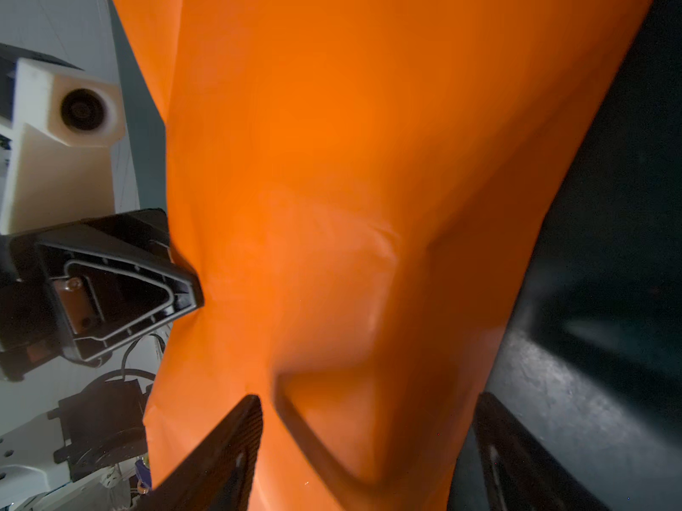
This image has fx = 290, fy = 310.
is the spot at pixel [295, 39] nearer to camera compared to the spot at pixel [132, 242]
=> Yes.
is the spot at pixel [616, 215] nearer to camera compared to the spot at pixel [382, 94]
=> No.
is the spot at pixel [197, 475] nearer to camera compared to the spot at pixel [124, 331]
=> Yes.
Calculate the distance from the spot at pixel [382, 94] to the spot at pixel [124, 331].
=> 17.7 cm.
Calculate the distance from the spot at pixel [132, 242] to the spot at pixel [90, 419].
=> 28.4 cm.
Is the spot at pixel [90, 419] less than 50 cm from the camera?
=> Yes.
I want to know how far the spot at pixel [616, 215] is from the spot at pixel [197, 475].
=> 13.2 cm.
